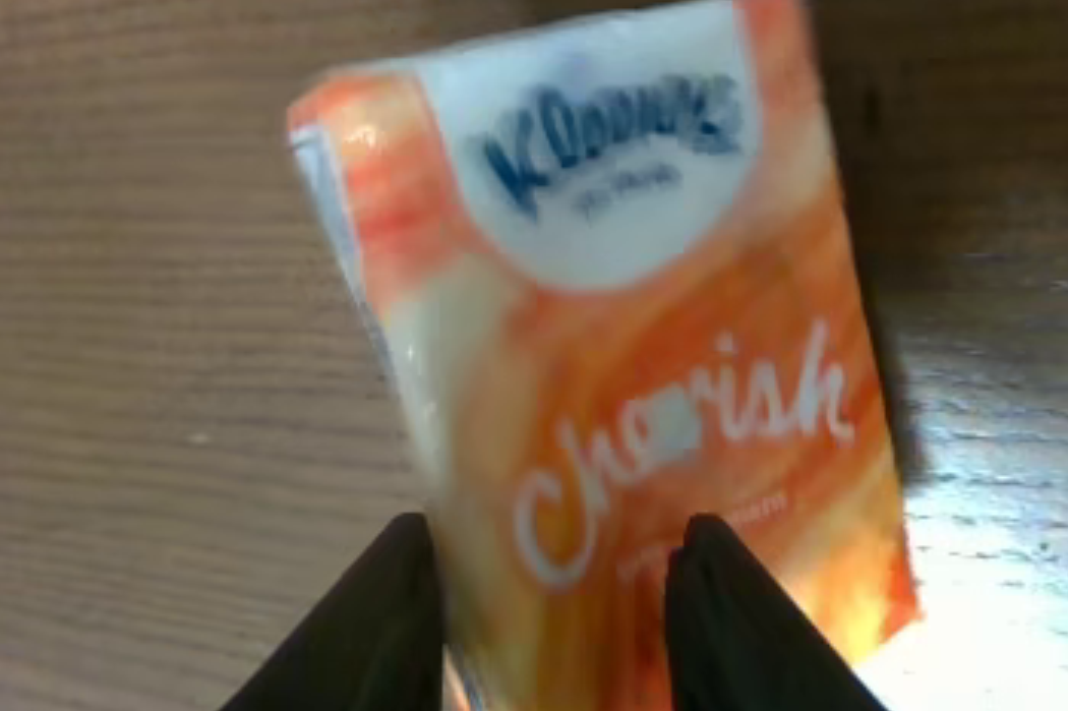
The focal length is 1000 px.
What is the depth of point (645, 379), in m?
0.09
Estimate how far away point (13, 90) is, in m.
0.16
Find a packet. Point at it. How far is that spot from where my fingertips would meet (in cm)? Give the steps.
Where the fingertips would meet: at (535, 569), depth: about 9.5 cm
Packet: at (575, 184), depth: about 8.9 cm
Forward = object depth - fingertip depth = 8.9 - 9.5 = -0.6 cm
Right of the fingertips: about 0.4 cm
Down from the fingertips: about -3.7 cm
Straight-line distance = sqrt(forward^2 + right^2 + down^2) = sqrt((-0.6)^2 + 0.4^2 + (-3.7)^2) = 3.8 cm
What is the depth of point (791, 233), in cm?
10.3
